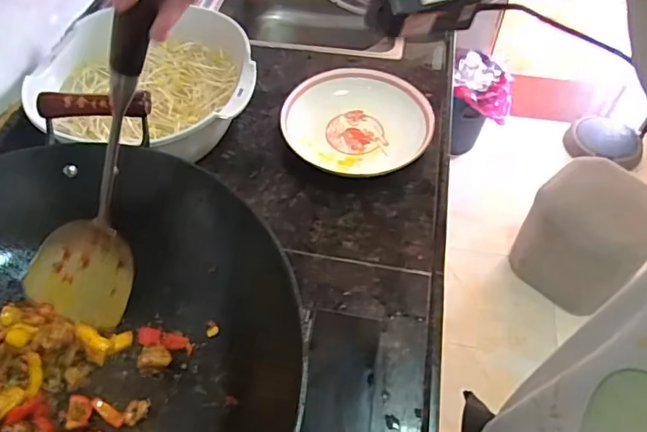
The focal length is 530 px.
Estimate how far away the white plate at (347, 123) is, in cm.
74.8
